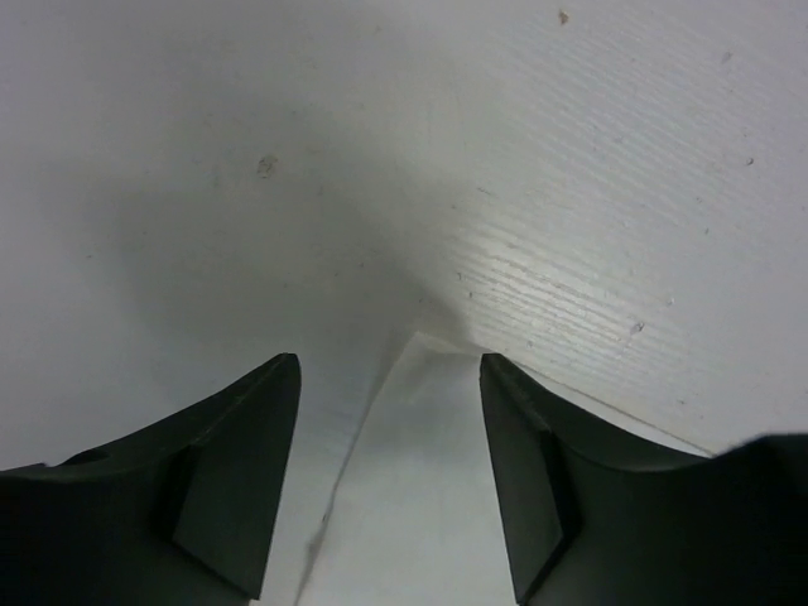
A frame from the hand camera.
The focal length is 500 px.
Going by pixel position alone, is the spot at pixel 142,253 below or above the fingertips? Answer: above
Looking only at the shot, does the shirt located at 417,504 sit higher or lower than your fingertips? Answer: lower
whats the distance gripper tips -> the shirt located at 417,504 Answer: 6.5 cm
